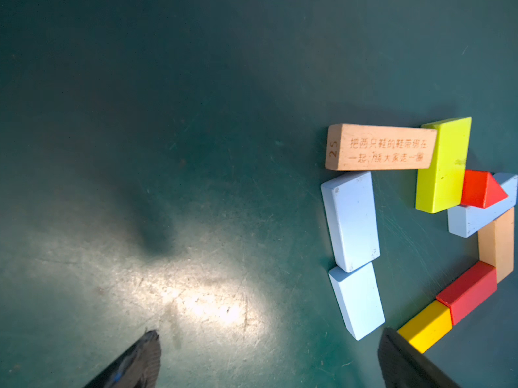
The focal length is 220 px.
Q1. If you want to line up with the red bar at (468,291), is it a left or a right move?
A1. right

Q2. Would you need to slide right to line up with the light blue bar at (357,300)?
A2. yes

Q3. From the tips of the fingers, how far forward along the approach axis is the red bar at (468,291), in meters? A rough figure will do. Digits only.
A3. 0.08

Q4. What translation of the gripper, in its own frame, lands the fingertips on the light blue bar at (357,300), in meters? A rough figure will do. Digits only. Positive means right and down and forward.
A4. [0.06, 0.05, 0.05]

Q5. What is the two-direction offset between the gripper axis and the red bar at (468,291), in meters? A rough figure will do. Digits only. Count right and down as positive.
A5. [0.18, 0.08]

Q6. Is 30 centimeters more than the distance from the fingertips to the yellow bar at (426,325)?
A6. yes

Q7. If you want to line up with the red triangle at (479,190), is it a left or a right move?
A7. right

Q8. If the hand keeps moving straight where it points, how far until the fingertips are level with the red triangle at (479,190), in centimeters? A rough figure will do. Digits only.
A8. 8

